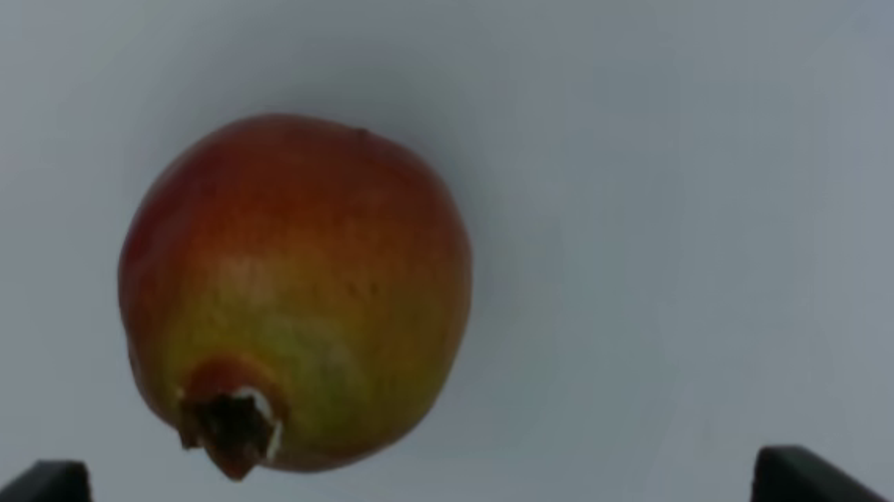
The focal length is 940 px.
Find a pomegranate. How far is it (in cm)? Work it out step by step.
Location: (297, 292)
Endpoints: (278, 115), (314, 471)
Size in the image = √((314 − 278)² + (471 − 115)²) = 358 px
True size ≈ 7.4 cm
Distance = focal length × true size / size in the image = 940 × 7.4 / 358 = 19.4 cm
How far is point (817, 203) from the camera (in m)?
0.27
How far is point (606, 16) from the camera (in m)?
0.24
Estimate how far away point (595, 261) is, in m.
0.26
